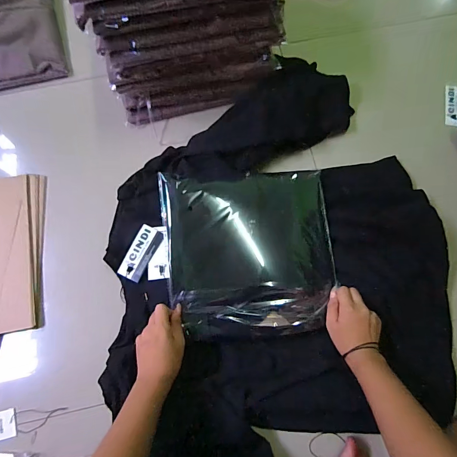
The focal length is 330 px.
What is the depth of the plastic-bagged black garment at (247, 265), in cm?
52.0
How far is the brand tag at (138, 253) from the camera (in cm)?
52.9
